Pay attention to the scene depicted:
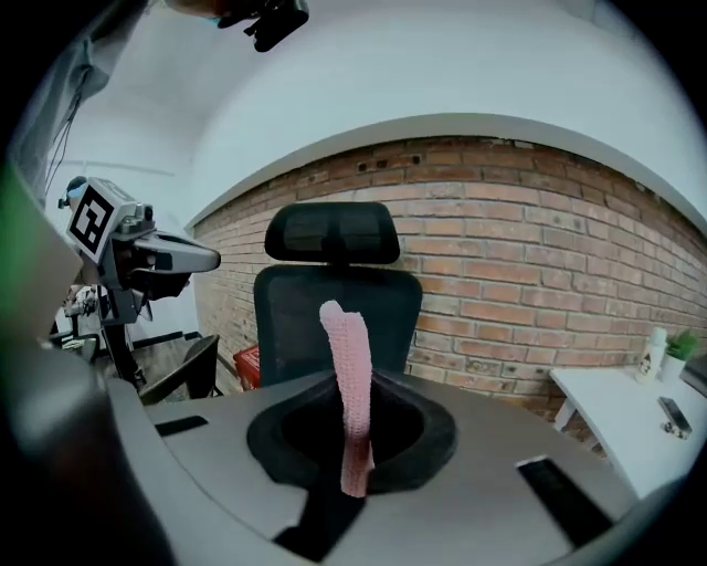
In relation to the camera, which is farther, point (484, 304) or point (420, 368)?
point (420, 368)

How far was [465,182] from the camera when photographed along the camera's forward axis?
1.330 feet

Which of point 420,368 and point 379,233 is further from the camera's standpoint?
point 420,368

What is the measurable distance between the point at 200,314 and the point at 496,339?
2.735 meters

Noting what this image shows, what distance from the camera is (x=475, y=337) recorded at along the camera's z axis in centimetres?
43.6

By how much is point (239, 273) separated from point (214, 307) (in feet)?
2.372

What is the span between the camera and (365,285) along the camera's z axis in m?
0.516

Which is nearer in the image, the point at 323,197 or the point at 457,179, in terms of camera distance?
the point at 457,179

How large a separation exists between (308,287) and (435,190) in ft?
1.664

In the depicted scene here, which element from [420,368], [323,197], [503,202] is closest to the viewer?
[503,202]

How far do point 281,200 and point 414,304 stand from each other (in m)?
0.786

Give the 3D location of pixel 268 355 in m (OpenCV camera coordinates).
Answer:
(-0.290, 0.245, 0.502)

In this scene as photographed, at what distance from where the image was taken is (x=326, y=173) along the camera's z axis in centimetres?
62.1

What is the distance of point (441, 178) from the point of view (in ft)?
1.432

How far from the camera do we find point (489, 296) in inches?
16.14

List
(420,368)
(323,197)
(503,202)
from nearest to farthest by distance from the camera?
(503,202) → (420,368) → (323,197)

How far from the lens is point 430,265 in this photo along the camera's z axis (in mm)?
485

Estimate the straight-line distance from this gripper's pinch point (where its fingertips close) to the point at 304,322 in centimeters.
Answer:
43.9

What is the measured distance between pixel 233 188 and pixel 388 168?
2.853ft

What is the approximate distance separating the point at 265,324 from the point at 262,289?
11.8cm

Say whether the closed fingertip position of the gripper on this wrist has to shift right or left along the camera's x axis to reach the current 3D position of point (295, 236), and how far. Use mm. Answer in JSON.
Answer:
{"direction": "left", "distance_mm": 157}

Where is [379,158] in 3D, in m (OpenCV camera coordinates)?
(0.088, -0.447, 0.516)

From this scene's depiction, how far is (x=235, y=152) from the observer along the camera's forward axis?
0.697m

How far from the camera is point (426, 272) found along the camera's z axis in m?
0.491

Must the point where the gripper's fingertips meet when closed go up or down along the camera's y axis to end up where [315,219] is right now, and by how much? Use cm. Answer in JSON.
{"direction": "up", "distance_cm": 22.8}

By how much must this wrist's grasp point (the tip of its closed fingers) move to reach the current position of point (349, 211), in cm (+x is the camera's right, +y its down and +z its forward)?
(-0.8, -24.6, 32.4)

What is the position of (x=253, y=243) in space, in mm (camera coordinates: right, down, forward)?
(-609, -236, 899)
